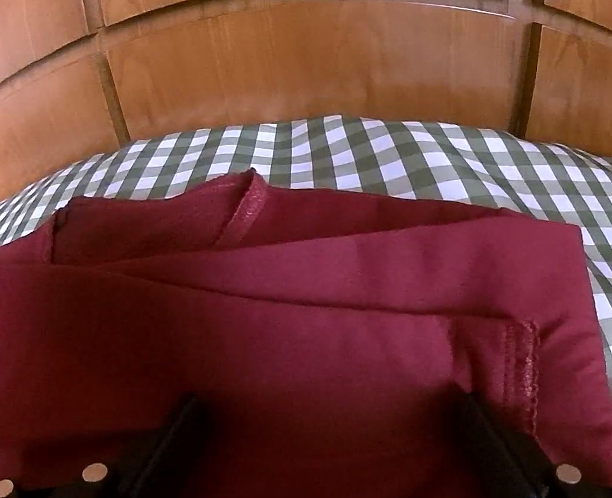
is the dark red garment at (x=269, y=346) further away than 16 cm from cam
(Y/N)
N
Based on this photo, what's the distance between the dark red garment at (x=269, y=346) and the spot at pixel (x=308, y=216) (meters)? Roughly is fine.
0.09 m
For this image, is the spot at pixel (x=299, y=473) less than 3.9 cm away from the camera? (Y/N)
N
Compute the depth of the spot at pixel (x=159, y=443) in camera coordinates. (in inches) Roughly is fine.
3 in
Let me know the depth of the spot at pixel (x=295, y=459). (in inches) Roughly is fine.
4 in
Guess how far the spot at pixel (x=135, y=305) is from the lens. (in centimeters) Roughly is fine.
13 cm
